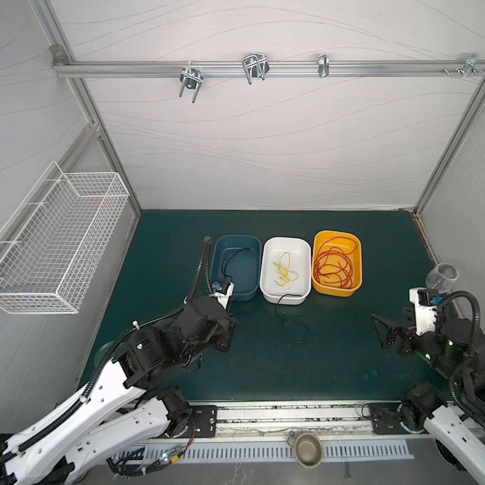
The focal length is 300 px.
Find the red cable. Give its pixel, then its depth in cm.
(333, 264), 106.8 cm
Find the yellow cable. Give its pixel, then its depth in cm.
(283, 266), 101.9 cm
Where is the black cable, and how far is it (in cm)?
(244, 247), 110.0 cm
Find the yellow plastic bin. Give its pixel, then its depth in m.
(337, 255), 1.098 m
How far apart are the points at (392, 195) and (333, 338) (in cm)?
65.9
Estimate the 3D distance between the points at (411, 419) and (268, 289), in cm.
52.1
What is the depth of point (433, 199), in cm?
120.2
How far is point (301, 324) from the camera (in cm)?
89.9
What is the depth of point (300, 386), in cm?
80.5
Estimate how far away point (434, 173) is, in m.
1.126
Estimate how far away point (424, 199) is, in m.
1.205
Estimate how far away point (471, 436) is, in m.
0.595
